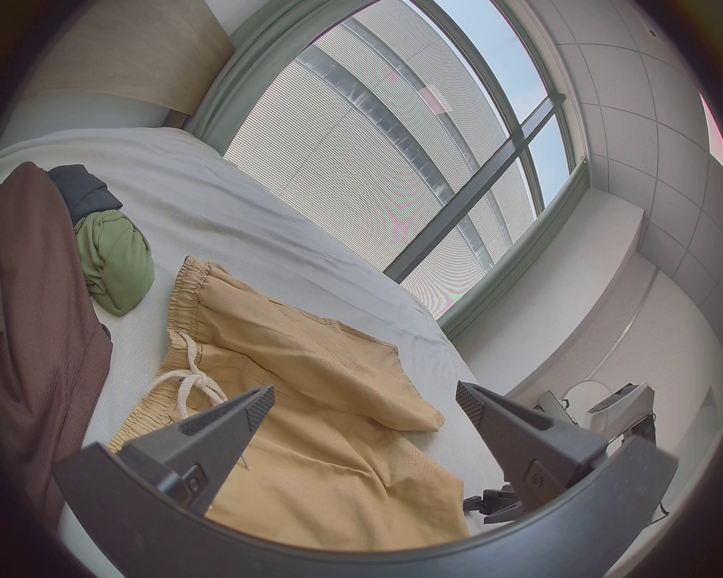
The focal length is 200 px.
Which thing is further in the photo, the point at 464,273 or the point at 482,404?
the point at 464,273

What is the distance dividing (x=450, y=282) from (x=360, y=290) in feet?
4.17

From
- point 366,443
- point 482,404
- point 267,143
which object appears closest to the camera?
point 482,404

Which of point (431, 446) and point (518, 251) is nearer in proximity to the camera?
point (431, 446)

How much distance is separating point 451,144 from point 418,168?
325 millimetres

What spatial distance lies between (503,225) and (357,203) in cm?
135.6

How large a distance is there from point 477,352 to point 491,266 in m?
0.87

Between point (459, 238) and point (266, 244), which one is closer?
point (266, 244)

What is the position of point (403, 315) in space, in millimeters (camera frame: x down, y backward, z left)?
(117, -864, -191)

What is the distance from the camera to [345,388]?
0.671ft

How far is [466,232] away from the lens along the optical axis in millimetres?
1422

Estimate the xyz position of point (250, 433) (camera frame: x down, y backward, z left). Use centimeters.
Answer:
(6.2, -6.5, 4.7)

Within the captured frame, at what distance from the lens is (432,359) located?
26.81 inches

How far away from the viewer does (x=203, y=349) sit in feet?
0.47

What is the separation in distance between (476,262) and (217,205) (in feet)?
6.15

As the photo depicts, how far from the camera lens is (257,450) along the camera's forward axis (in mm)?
134

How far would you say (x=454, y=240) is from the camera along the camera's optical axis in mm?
1432

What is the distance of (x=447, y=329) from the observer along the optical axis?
70.90 inches

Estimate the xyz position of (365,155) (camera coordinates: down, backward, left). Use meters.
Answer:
(-0.805, -1.035, -0.027)

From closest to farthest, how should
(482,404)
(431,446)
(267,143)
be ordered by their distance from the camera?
(482,404) < (431,446) < (267,143)

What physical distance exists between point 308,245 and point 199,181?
393mm

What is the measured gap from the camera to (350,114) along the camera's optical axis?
87.3 centimetres

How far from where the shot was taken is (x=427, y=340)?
831 mm
